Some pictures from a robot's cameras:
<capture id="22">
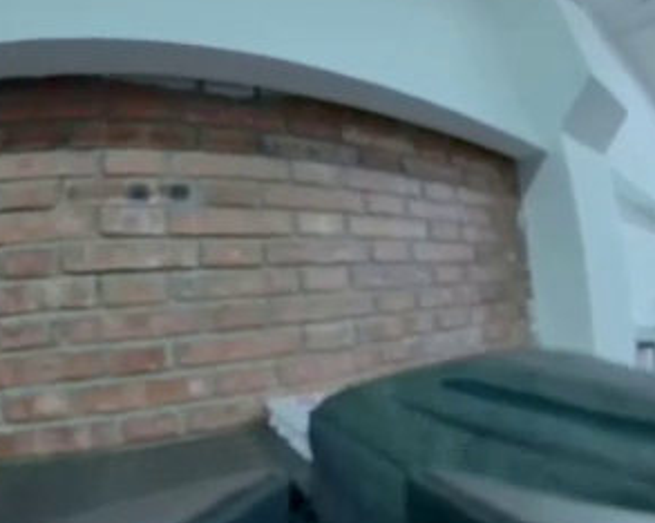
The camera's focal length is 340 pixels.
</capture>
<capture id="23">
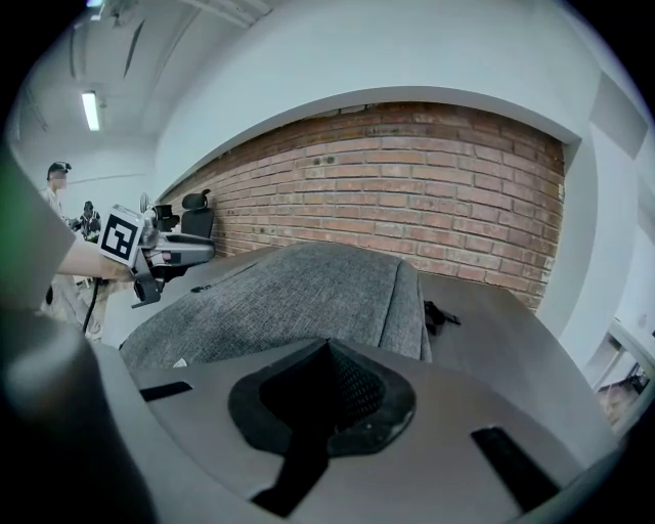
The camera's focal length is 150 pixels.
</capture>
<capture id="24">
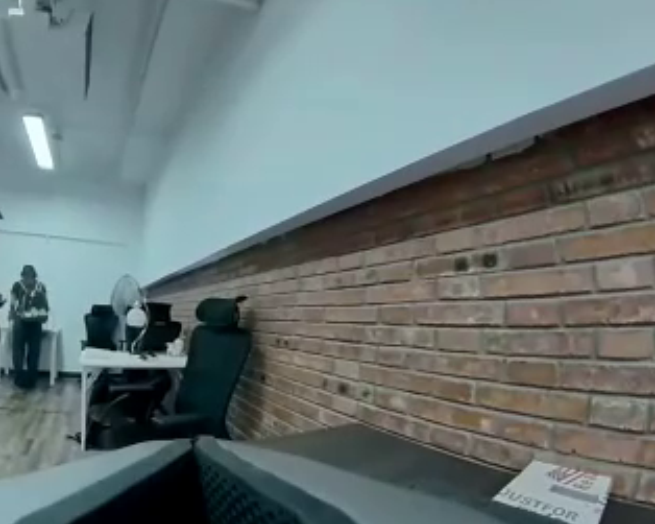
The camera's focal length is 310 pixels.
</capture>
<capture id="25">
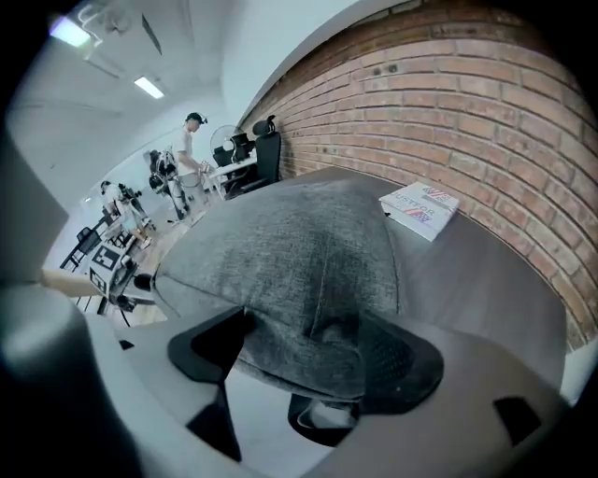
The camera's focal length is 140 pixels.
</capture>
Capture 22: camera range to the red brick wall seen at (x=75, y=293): 19.2 in
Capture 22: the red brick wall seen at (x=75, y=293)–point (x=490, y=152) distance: 46.3 in
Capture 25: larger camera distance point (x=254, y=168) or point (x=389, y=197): point (x=254, y=168)
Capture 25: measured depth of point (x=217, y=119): 100.9 in
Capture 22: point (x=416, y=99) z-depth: 28.7 in
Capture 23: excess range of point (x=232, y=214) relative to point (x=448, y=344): 31.0 in
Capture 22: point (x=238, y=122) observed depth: 26.5 in
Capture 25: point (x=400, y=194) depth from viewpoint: 13.8 in
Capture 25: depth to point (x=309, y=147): 35.7 in
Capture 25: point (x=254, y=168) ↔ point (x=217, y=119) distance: 102.1 in
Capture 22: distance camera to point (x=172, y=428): 20.0 in
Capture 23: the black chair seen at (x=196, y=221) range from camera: 39.9 in
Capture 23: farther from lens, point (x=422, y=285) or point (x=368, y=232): point (x=368, y=232)
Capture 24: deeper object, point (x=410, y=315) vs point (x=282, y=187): point (x=282, y=187)
